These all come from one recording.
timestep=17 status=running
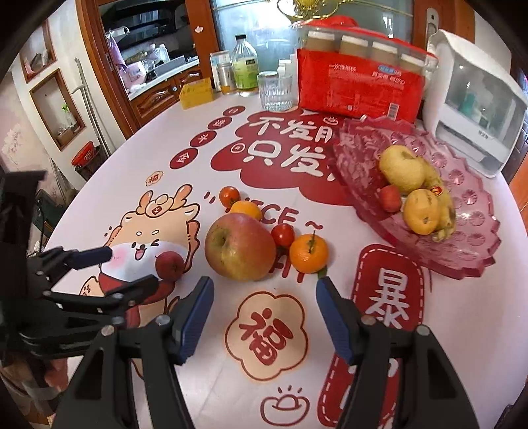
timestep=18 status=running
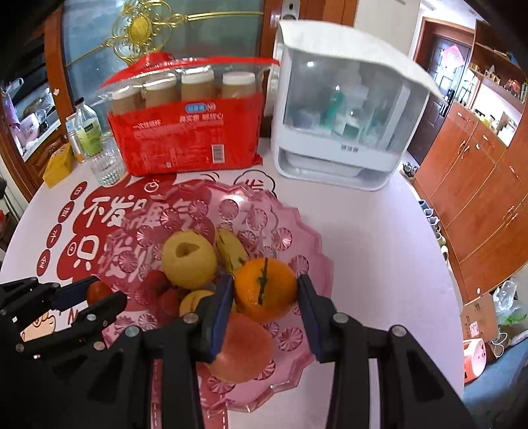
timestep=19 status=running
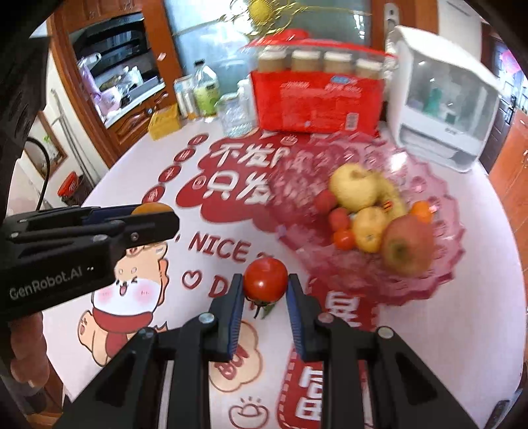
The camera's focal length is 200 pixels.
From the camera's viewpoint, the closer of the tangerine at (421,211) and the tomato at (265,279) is the tomato.
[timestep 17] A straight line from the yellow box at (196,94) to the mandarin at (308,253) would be 22 in long.
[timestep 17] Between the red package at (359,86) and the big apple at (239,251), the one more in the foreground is the big apple.
